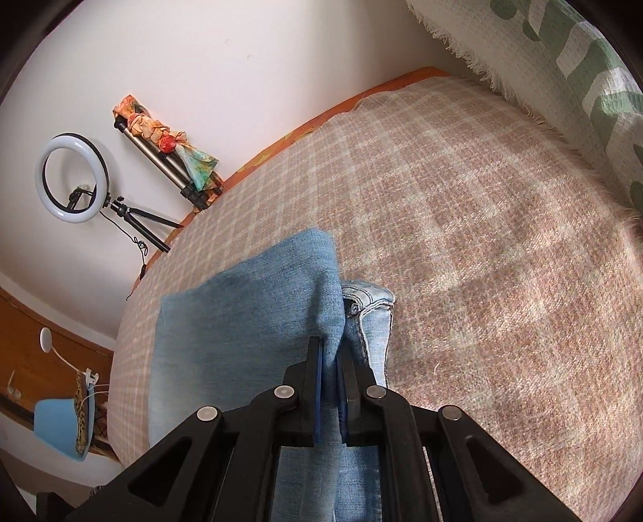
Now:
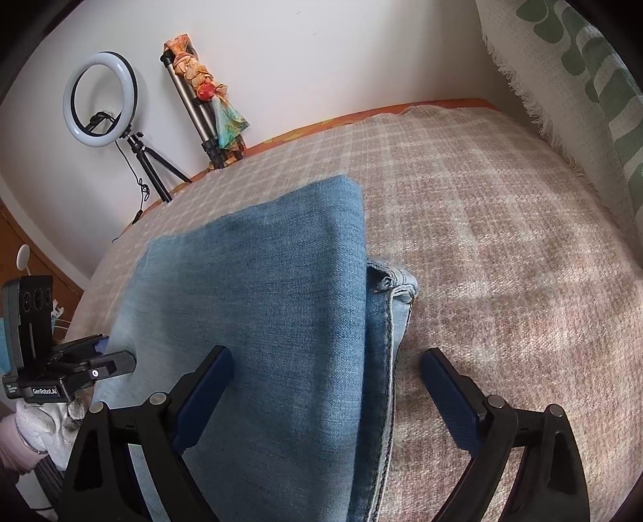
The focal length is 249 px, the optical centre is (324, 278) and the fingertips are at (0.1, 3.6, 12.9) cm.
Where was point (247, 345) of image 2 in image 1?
[269, 377]
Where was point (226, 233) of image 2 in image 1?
[227, 288]
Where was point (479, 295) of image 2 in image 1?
[450, 286]
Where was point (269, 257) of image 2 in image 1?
[268, 306]
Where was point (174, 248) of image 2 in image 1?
[185, 304]
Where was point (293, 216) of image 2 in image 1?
[280, 270]
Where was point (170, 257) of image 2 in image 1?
[184, 313]
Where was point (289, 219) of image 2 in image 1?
[277, 273]
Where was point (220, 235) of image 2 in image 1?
[222, 289]
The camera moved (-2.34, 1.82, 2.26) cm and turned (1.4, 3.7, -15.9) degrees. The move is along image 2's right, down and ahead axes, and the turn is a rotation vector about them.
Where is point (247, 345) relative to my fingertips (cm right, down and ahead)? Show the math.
Same point in image 1: (269, 377)
Lens distortion: too large to triangulate
Estimated depth ~ 10.5 cm
Right of the camera ~ -3.5 cm
Down from the camera ~ 3.0 cm
From the fingertips = (right, down, depth) - fingertips = (-3.5, 3.0, 10.5) - (0.1, 3.6, 12.9) = (-3.6, -0.6, -2.4) cm
Between the fingers? maybe
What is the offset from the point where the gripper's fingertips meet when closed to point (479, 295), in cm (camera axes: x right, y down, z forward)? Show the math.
Same point in image 1: (450, 286)
Lens distortion: too large to triangulate
Estimated depth ~ 11.9 cm
Right of the camera ~ 8.6 cm
Down from the camera ~ 1.0 cm
From the fingertips = (right, down, depth) - fingertips = (8.6, 1.0, 11.9) - (0.1, 3.6, 12.9) = (8.5, -2.6, -1.0) cm
Between the fingers? no
